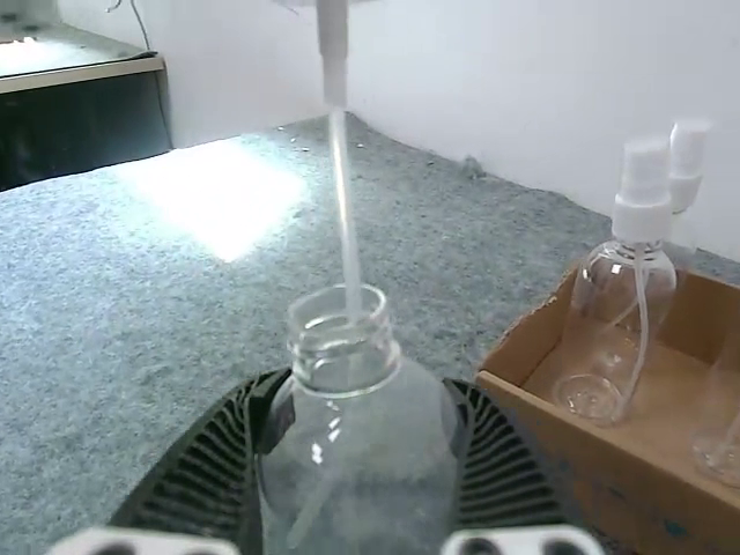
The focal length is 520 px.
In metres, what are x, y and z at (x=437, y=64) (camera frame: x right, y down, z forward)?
(0.066, -0.248, 0.604)

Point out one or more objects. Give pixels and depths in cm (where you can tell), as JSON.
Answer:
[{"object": "bottle", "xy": [353, 451], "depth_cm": 10.0}, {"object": "dip tube", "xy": [341, 207]}]

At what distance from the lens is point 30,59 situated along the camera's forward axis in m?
1.087

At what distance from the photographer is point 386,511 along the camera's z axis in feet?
0.326

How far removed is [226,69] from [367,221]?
23.46 inches

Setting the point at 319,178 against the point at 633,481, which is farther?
the point at 319,178

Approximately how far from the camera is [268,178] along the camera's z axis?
52.1cm

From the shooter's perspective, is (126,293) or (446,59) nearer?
(126,293)

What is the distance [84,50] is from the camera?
3.757ft

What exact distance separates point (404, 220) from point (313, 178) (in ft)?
0.335

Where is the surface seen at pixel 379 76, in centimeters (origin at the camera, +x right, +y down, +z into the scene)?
(-0.1, -26.1, 67.6)

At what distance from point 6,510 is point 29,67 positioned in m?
1.099

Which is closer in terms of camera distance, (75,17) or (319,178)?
(319,178)

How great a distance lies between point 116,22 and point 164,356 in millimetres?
1169

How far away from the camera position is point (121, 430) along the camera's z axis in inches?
10.60

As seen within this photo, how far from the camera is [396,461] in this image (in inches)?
3.95

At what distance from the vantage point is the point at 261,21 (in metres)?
0.804

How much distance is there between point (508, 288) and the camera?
0.415 metres
